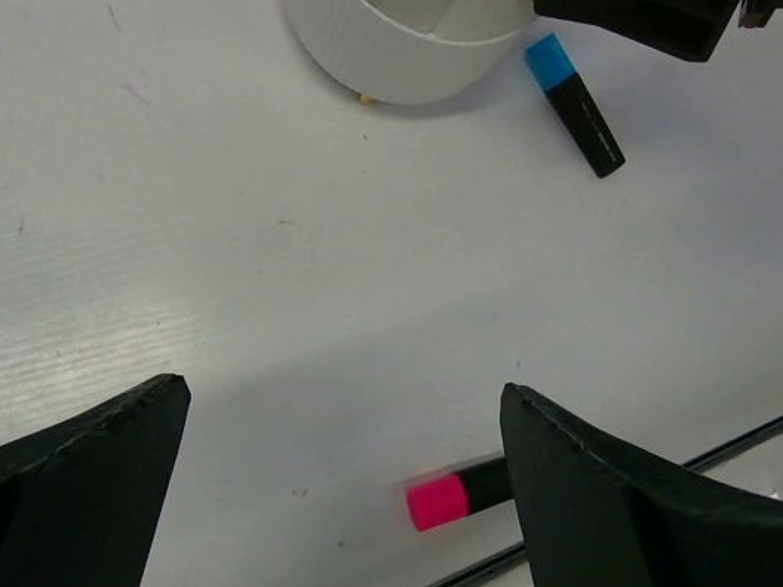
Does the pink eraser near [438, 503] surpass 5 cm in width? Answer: No.
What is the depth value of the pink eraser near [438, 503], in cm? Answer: 34.7 cm or so.
